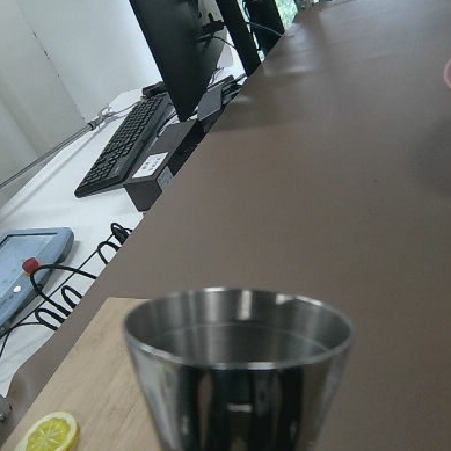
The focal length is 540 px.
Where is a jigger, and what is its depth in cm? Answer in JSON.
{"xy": [234, 388], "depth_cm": 16.9}
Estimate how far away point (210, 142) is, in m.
0.945
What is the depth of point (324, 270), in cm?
56.7
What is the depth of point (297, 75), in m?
1.022
